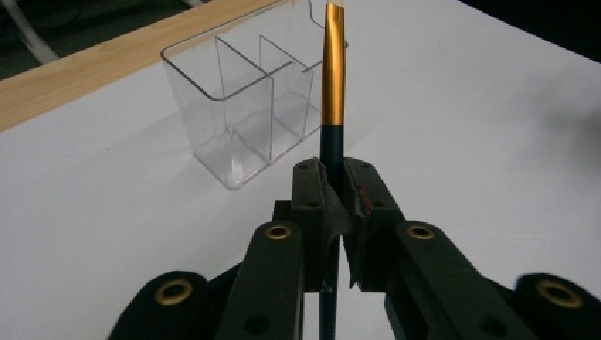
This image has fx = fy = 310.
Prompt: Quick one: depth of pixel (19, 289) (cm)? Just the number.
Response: 19.6

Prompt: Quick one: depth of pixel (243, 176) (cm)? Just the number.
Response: 25.0

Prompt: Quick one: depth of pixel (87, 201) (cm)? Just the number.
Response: 23.7

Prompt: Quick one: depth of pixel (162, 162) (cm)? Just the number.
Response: 26.5

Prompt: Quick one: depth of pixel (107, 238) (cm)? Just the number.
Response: 22.2

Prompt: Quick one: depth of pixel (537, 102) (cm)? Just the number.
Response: 36.0

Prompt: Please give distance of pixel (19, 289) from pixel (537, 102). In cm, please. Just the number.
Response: 51.5

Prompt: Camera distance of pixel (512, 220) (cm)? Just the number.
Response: 26.7

